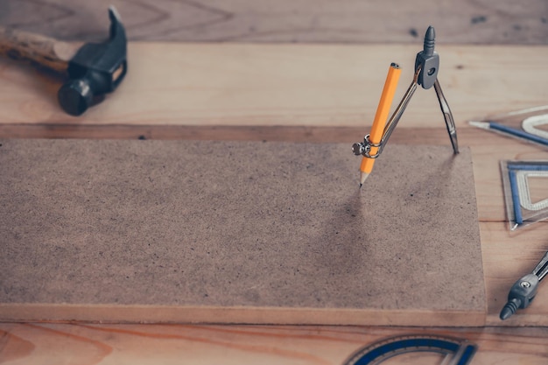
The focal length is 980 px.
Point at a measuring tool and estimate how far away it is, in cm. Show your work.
Pixel: (425, 82)
Edge pixels: (375, 157), (434, 31)
Apparent span = √((434 − 375)² + (157 − 31)²) = 139 px
True span ≈ 9.8 cm
Distance from the camera = focal length × true span / apparent span = 980 × 9.8 / 139 = 69.1 cm
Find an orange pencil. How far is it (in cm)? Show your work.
Pixel: (380, 119)
Edge pixels: (361, 186), (396, 64)
Apparent span = √((396 − 361)² + (186 − 64)²) = 127 px
True span ≈ 8.8 cm
Distance from the camera = focal length × true span / apparent span = 980 × 8.8 / 127 = 67.9 cm
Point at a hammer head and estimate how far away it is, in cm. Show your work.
Pixel: (95, 70)
Edge pixels: (68, 113), (122, 25)
Apparent span = √((122 − 68)² + (113 − 25)²) = 103 px
True span ≈ 8.4 cm
Distance from the camera = focal length × true span / apparent span = 980 × 8.4 / 103 = 79.9 cm
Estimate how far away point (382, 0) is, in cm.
90.4
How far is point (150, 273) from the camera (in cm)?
68.4
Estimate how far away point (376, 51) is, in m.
0.851
